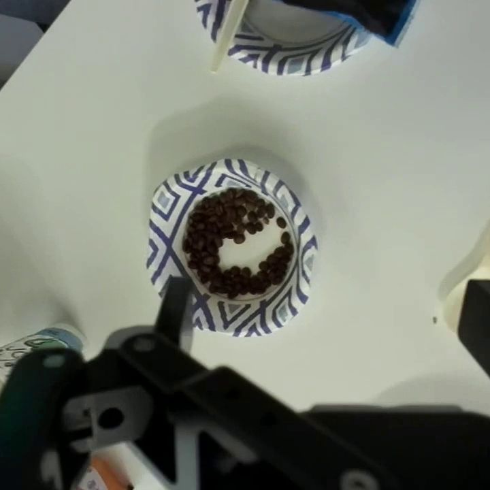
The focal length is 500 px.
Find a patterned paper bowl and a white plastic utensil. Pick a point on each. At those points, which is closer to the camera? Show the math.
Patterned paper bowl: at (248, 315), depth ≈ 41.8 cm
White plastic utensil: at (481, 264), depth ≈ 36.5 cm
Comparison: 36.5 < 41.8
Closer: white plastic utensil
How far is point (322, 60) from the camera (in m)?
0.335
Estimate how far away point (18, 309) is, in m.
0.542
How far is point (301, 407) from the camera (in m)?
0.450
